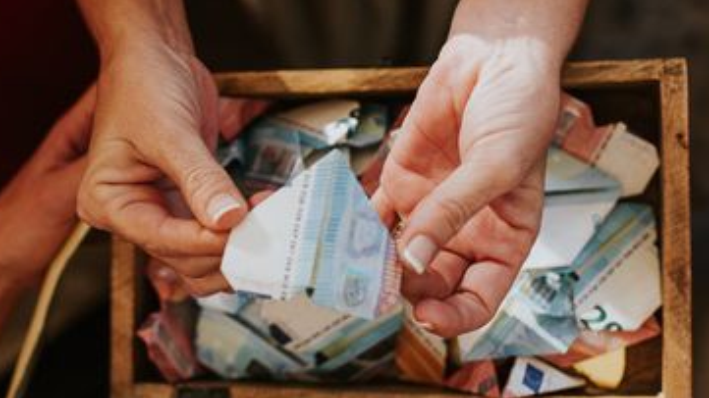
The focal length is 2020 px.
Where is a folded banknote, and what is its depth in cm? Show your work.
Location: (317, 246)
Opposite edges: (236, 228), (397, 265)
Size in pixels = √((397 − 236)² + (265 − 228)²) = 165 px
Physical size ≈ 7.6 cm
Distance = focal length × physical size / size in pixels = 2020 × 7.6 / 165 = 93.0 cm
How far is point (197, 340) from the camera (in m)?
1.091
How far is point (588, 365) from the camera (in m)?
1.033
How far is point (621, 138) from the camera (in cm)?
103.9
